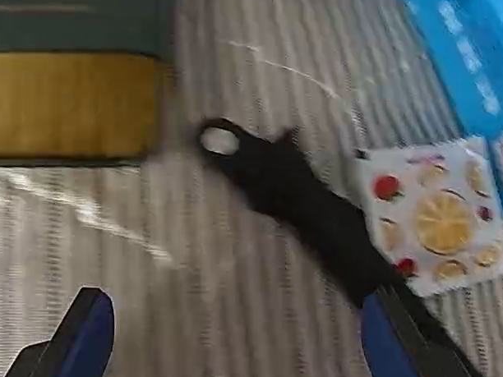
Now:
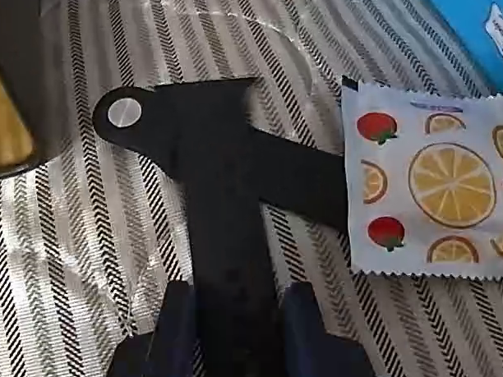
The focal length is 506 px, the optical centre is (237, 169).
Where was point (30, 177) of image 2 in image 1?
[130, 173]
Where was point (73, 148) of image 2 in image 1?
[168, 156]
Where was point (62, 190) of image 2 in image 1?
[158, 192]
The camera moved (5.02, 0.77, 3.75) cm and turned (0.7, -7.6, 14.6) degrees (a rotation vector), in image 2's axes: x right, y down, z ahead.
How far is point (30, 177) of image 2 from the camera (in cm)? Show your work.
Same point in image 1: (130, 173)
Lens distortion: too large to triangulate
Estimated depth ≈ 14.4 cm
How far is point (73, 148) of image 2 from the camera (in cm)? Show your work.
Same point in image 1: (168, 156)
Lens distortion: too large to triangulate
Estimated depth ≈ 15.0 cm
